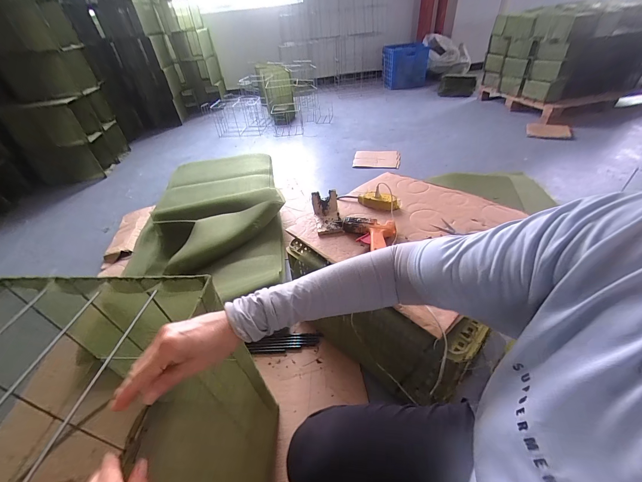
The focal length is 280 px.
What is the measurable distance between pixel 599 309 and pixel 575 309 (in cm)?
1.3

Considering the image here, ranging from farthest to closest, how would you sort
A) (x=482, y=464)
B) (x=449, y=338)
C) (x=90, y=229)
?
(x=90, y=229), (x=449, y=338), (x=482, y=464)

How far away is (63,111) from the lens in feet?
6.04

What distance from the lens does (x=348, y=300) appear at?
0.37 meters

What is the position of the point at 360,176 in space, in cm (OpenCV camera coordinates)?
(27.1, -44.1, 188.2)

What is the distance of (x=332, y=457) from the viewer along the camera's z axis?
385 millimetres

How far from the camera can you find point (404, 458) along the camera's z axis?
386 millimetres

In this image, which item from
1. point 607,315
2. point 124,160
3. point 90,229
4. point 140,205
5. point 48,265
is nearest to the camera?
point 607,315

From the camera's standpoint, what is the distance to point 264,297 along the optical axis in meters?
0.34

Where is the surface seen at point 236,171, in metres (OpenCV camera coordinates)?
(-0.609, -0.498, 1.996)

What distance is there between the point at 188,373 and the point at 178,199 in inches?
64.29

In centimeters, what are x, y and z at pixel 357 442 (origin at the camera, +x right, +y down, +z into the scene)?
(5.2, 28.9, 39.7)

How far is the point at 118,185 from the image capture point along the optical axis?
1.95 meters

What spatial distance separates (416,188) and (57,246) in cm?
180.1

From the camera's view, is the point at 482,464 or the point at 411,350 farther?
the point at 411,350

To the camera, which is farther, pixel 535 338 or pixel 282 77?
pixel 282 77

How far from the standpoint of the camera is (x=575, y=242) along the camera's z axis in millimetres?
207

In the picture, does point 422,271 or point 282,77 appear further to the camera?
point 282,77

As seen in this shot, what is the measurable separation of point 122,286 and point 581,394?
586mm

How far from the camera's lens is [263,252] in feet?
4.11

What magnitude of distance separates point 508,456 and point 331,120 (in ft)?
9.06

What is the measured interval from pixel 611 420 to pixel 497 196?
1639 mm

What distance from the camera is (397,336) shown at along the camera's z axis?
0.70 m
